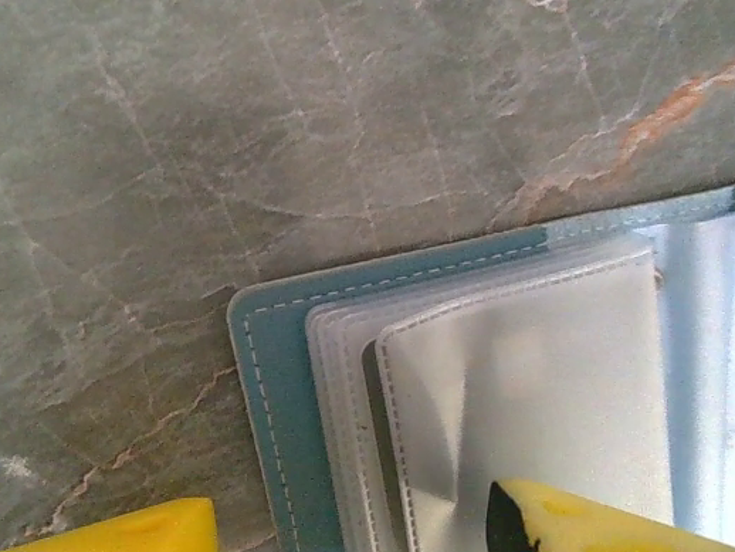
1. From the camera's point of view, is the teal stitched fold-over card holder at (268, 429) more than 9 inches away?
no
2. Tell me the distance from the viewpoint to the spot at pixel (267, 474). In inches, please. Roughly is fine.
4
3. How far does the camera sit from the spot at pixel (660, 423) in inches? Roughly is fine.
4
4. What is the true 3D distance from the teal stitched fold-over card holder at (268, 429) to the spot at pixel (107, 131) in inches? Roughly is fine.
2
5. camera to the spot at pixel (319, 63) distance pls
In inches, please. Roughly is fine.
4
